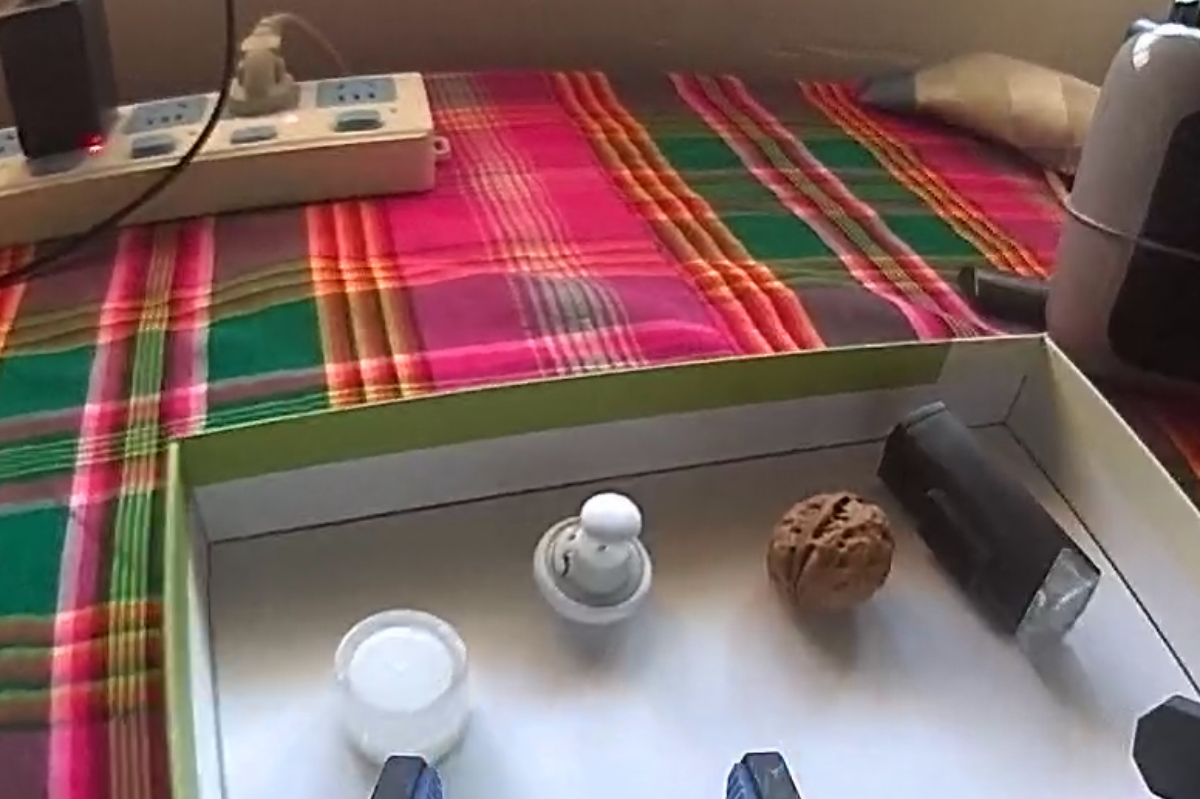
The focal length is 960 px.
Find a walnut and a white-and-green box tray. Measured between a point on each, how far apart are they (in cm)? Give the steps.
Walnut: at (832, 544), depth ≈ 20.5 cm
White-and-green box tray: at (953, 754), depth ≈ 19.7 cm
Offset across the image ≈ 5.4 cm
Depth offset = 20.5 - 19.7 = 0.8 cm
Straight-line distance = √(offset across the image² + depth offset²) = √(5.4² + 0.8²) = 5.5 cm
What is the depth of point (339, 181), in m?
0.34
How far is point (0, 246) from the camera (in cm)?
31.4
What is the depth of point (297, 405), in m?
0.26
